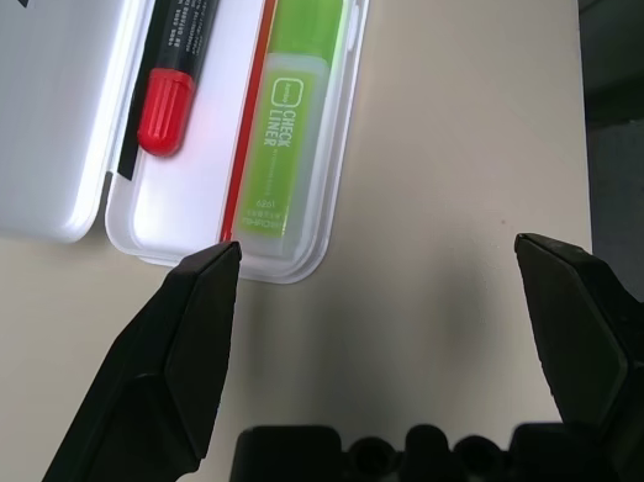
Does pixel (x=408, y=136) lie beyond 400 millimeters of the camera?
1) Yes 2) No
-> 2)
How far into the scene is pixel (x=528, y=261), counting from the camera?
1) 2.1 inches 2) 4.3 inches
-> 2)
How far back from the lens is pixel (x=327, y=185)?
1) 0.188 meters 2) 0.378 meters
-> 1)
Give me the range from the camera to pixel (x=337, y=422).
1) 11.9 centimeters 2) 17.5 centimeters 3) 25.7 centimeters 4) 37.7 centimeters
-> 2)
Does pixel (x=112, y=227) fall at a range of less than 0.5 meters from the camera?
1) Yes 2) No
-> 1)
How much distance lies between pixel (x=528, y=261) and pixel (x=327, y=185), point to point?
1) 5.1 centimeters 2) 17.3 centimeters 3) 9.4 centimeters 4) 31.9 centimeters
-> 3)
